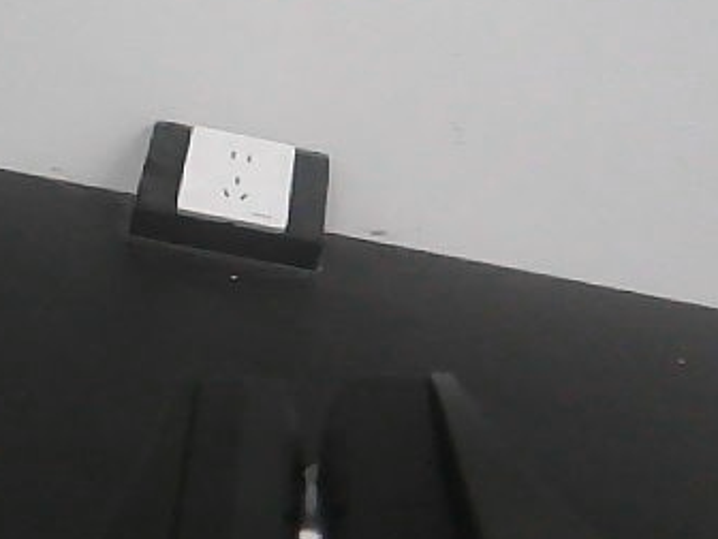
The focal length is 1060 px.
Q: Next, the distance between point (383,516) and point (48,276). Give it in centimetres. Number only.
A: 62.9
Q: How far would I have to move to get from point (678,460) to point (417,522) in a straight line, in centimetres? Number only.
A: 62.0
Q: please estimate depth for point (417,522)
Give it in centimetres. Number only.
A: 9.4
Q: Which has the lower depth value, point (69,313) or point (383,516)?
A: point (383,516)
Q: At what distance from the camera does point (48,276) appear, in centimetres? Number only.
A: 69.0
